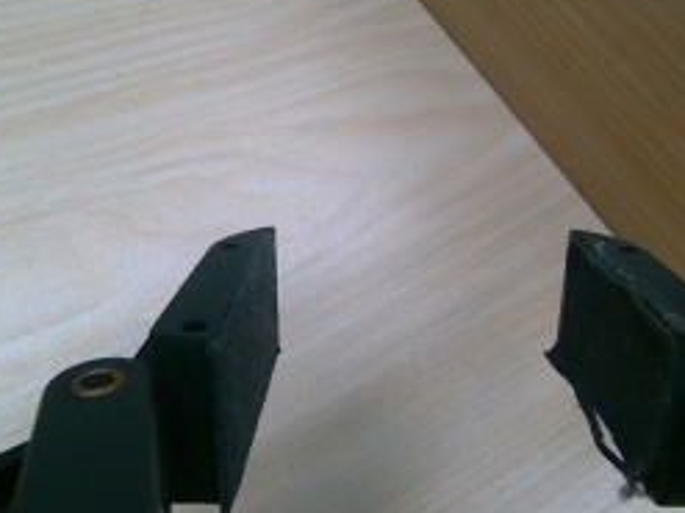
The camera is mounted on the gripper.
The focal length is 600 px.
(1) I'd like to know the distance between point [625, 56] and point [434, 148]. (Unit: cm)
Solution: 5.4 centimetres
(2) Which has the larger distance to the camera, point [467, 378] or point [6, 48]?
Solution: point [6, 48]
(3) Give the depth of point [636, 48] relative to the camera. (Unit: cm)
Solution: 13.2 centimetres
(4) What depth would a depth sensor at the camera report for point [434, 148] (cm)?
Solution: 16.9 centimetres
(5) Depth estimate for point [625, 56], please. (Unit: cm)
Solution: 13.5 centimetres
